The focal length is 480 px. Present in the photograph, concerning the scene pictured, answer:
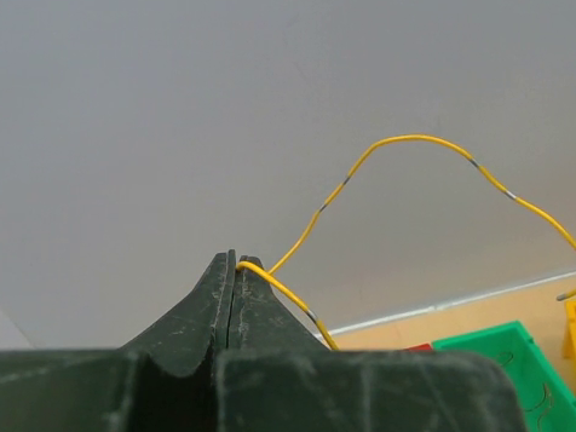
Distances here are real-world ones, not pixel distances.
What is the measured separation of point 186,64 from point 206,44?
30 millimetres

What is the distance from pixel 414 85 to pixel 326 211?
19.6 cm

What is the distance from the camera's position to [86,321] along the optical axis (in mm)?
711

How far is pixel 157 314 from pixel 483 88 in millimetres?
549

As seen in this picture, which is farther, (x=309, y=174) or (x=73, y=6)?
(x=309, y=174)

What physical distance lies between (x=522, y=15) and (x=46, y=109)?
53.2 centimetres

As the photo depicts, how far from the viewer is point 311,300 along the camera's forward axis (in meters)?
0.752

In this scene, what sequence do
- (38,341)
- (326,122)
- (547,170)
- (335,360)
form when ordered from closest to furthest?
(335,360)
(326,122)
(547,170)
(38,341)

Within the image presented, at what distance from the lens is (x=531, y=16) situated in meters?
0.529

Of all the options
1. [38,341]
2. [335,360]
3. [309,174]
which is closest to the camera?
[335,360]

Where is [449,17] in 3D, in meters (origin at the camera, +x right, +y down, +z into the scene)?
(0.173, -0.214, 0.516)

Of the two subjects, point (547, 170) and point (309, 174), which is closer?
point (309, 174)

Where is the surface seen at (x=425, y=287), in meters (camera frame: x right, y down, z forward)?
(0.218, 0.114, 0.769)

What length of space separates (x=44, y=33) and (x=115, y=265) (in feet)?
1.053

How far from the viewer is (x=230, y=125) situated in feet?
1.811

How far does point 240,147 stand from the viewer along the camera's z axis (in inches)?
22.47

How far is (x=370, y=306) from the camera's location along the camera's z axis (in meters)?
0.779

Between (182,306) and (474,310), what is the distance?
75.5 cm

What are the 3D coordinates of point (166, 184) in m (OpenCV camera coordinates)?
(-0.153, -0.040, 0.587)

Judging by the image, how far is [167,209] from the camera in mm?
610

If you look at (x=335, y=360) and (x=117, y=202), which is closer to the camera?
(x=335, y=360)

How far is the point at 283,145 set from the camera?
0.579 m

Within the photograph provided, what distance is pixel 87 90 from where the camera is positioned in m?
0.499
